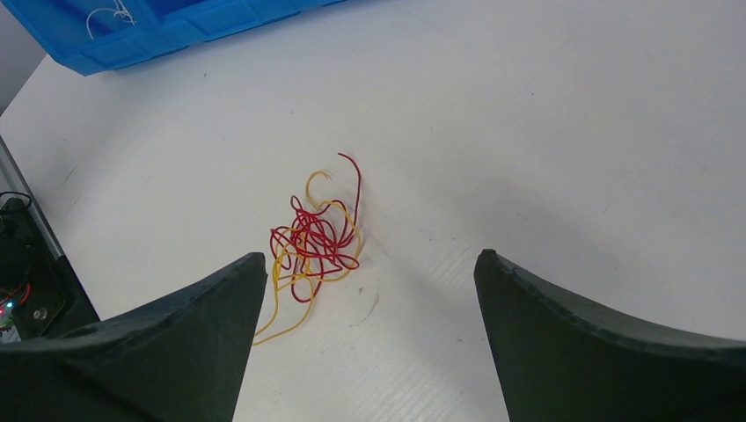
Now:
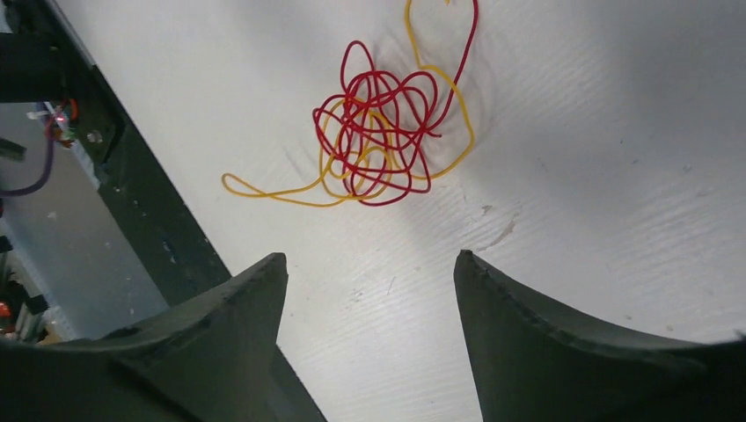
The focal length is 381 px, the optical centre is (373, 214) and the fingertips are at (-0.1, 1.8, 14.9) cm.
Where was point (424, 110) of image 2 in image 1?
[332, 235]
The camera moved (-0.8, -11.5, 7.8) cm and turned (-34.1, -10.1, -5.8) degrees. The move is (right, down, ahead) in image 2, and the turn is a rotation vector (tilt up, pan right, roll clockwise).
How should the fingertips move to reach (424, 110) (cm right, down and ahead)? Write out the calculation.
Same point in image 1: (332, 235)
Lens distortion: small
With the camera's turn undone = (332, 235) rotated by (34.1, 10.1, 5.8) degrees = (411, -16)
Parallax in y = -16 - 110 = -126 px
Pixels from centre = -16 - 214 = -230 px
Depth = (focal length * move down - pixels from centre * move ahead) / parallax = (381 * (-11.5) - (-230) * 7.8) / (-126) = (-4381.5 - (-1794)) / (-126) = -2587.5 / (-126) = 20.5 cm
Right of the camera = (x - centre x) * depth / focal length = (424 - 373) * 20.5 / 381 = 2.7 cm
Down from the camera = (y - centre y) * depth / focal length = (110 - 214) * 20.5 / 381 = -5.6 cm
Offset = (right, down, depth) - fingertips = (2.7, -5.6, 20.5) - (-0.1, 1.8, 14.9) = (2.8, -7.4, 5.6) cm
Between the fingers? no
